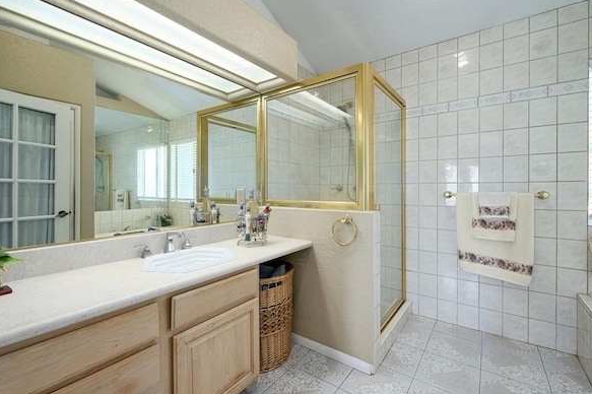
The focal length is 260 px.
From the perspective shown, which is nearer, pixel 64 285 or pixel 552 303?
pixel 64 285

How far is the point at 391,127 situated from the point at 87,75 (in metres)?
2.00

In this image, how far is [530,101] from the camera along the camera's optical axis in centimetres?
188

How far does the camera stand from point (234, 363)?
4.27 feet

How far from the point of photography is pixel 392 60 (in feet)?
8.10

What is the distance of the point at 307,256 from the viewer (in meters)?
1.91

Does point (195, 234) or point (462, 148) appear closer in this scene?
point (195, 234)

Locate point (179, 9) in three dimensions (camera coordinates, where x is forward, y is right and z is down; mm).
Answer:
(1271, -552, -890)

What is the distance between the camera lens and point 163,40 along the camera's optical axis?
150cm

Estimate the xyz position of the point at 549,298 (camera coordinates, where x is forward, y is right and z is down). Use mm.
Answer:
(1837, 1811, 719)

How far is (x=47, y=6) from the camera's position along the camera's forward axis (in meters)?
1.19

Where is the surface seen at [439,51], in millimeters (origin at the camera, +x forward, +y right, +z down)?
(2231, 1228, -1248)

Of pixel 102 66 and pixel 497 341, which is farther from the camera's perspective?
pixel 497 341

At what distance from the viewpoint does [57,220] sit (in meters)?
1.23

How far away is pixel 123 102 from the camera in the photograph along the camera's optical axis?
1438mm

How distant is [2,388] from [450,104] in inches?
111

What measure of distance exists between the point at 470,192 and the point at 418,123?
0.74 m

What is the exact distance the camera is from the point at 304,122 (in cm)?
216

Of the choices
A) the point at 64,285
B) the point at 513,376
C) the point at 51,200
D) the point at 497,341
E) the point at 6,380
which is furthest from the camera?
the point at 497,341

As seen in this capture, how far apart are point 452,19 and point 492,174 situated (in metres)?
1.24

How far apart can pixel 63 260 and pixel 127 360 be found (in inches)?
24.3

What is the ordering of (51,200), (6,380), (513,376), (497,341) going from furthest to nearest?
(497,341), (513,376), (51,200), (6,380)

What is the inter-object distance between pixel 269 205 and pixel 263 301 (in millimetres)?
697
